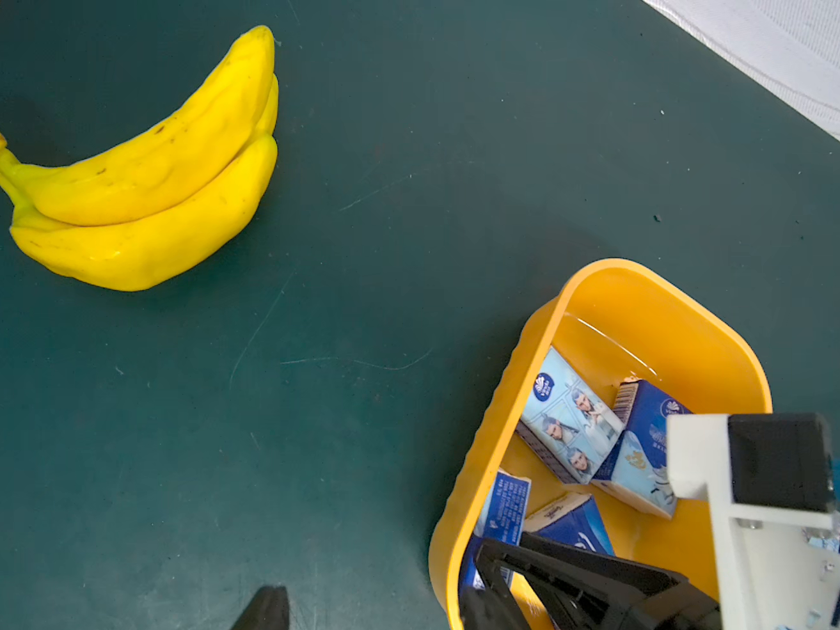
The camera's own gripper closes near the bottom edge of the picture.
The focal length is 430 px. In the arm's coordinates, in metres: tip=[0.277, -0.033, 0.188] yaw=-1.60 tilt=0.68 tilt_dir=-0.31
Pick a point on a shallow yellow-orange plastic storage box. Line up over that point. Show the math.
Shallow yellow-orange plastic storage box: pixel (623, 326)
Going straight down, the gripper lands at: (314, 516)
Error right in the picture ~ 0.219 m
Error up in the picture ~ 0.119 m
Picture right, in the arm's axes = (cos(yaw), sin(yaw)) = (cos(-1.60), sin(-1.60)) = (-0.029, -1.000)
Picture up, in the arm's axes = (-sin(yaw), cos(yaw)) = (1.000, -0.029)
Move = error right * picture right + error up * picture up = 0.219 * (-0.029, -1.000) + 0.119 * (1.000, -0.029) = (0.113, -0.222) m
New position = tip + move = (0.277, -0.033) + (0.113, -0.222) = (0.390, -0.255) m
Distance to move = sqrt(0.113**2 + (-0.222)**2) = 0.249 m
Already lined up (within 0.02 m)? 0.249 >= 0.02, so no
